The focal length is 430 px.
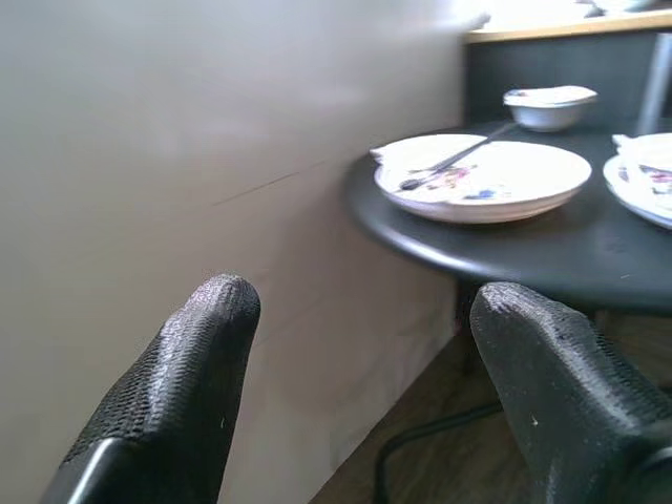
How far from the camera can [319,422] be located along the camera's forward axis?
0.838 metres

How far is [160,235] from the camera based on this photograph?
1.583ft

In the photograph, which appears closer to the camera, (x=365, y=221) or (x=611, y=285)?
(x=611, y=285)

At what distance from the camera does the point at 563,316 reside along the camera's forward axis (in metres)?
0.075

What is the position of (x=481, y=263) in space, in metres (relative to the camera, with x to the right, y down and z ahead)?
(0.121, 0.009, 0.363)

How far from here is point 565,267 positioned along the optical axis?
34.2 centimetres

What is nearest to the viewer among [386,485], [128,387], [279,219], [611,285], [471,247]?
[128,387]

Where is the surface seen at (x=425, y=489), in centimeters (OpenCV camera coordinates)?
(17.9, 49.3, 88.0)

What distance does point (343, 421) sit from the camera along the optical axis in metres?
0.903

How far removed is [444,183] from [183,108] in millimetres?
297

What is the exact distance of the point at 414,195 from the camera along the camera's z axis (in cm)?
42.4

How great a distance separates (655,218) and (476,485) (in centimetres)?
72.6

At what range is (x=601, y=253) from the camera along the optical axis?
35.2cm

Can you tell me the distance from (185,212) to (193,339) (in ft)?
1.515

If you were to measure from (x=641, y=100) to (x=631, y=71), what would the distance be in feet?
0.186

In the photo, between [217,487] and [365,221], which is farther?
[365,221]

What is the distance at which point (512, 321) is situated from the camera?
0.276 ft

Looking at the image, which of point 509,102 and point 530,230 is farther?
point 509,102

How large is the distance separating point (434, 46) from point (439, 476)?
2.922 ft

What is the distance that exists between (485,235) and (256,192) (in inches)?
12.26

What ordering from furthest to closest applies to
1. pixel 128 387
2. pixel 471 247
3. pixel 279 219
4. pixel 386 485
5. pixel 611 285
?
pixel 386 485
pixel 279 219
pixel 471 247
pixel 611 285
pixel 128 387

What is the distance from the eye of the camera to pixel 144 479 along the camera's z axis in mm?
56

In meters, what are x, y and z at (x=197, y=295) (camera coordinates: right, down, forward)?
(-0.029, 0.009, 0.085)
